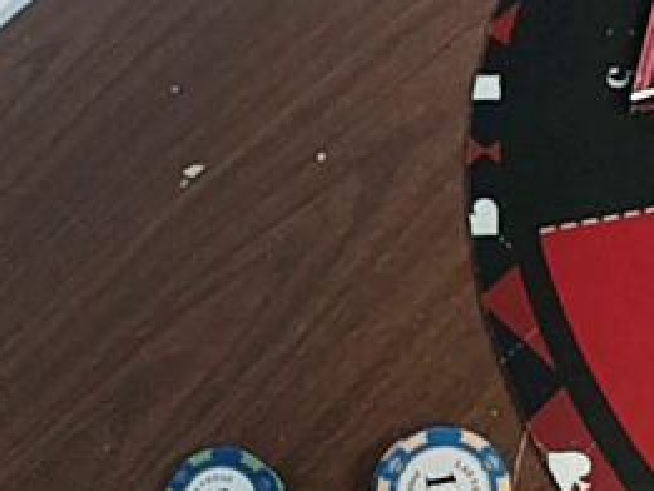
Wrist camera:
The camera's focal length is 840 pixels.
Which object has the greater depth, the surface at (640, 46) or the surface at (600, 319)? surface at (640, 46)
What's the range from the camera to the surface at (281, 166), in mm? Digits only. 336
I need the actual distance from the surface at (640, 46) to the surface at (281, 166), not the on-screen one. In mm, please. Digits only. 151
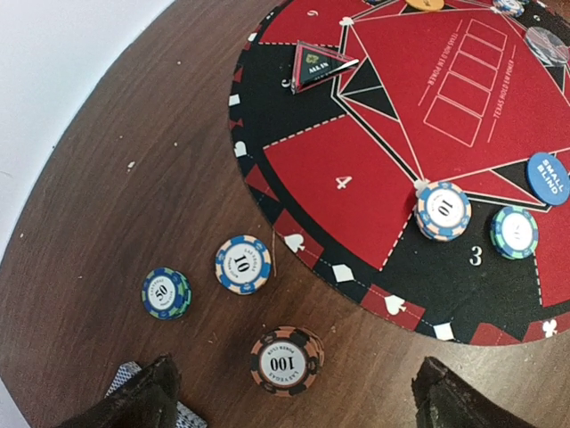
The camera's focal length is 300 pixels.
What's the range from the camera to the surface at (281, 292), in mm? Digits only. 212
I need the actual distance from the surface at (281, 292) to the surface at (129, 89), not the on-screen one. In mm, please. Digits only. 311
